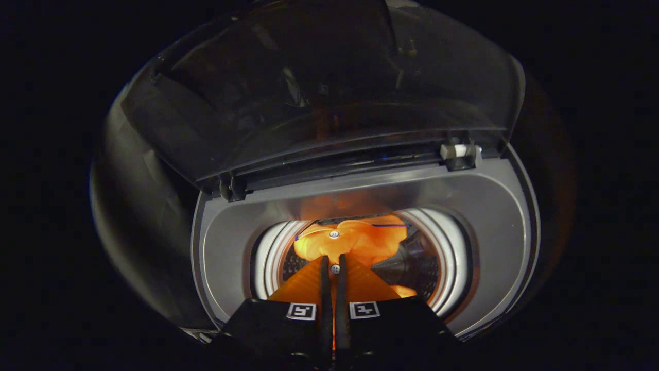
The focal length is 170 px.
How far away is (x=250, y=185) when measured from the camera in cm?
16.4

